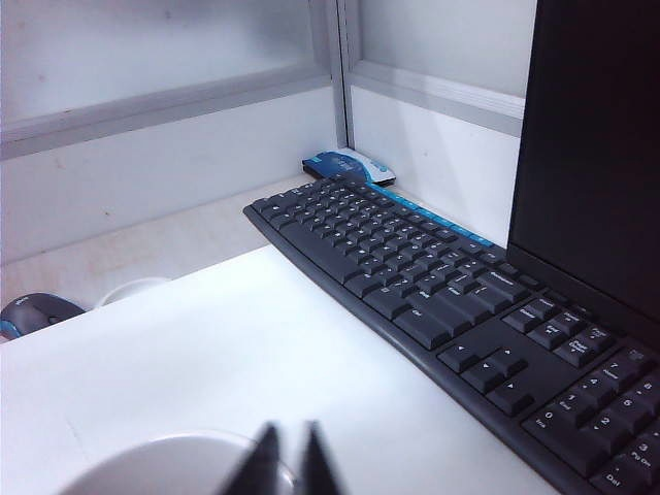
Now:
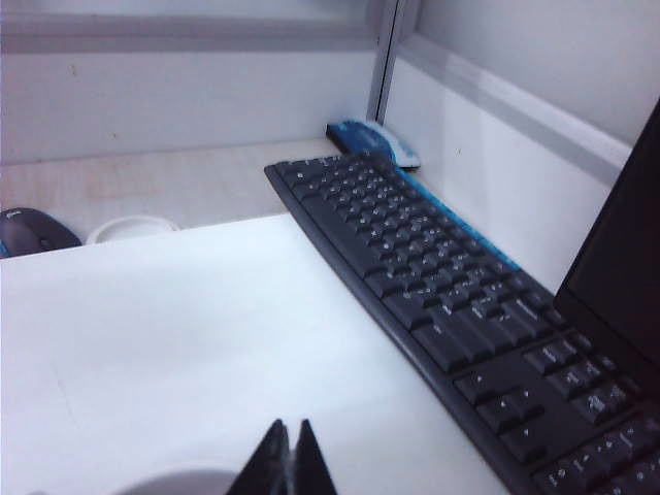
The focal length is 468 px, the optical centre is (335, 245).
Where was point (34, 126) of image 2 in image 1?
[32, 221]
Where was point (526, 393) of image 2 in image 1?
[508, 351]
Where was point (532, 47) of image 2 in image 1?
[462, 44]
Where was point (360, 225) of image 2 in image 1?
[336, 239]
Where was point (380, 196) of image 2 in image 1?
[352, 209]
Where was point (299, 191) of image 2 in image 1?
[276, 221]
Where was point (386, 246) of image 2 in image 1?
[362, 252]
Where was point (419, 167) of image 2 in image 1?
[394, 179]
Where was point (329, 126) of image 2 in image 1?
[304, 161]
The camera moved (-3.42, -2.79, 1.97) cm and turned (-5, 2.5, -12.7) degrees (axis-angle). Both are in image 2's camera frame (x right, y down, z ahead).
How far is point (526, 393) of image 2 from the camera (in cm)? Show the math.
Match in image 1: (508, 351)
Lens distortion: small
With the camera's turn undone = (508, 351) rotated by (5, -2.5, 12.7) degrees = (460, 340)
Shift in x = 460 − 526 = -66 px
Pixels from centre = 460 − 335 = 125 px
Depth = (focal length × move right − pixels from centre × move ahead) ÷ shift = (468 × (-3.42) − 125 × 1.97) ÷ (-66) = (-1600.56 − 246.25) ÷ (-66) = -1846.81 ÷ (-66) = 28.0 cm
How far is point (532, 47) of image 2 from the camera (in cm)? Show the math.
Match in image 1: (462, 44)
Lens distortion: small
With the camera's turn undone = (462, 44) rotated by (5, -2.5, 12.7) degrees = (492, 29)
Shift in x = 492 − 532 = -40 px
Pixels from centre = 492 − 335 = 157 px
Depth = (focal length × move right − pixels from centre × move ahead) ÷ shift = (468 × (-3.42) − 157 × 1.97) ÷ (-40) = (-1600.56 − 309.29) ÷ (-40) = -1909.85 ÷ (-40) = 47.7 cm
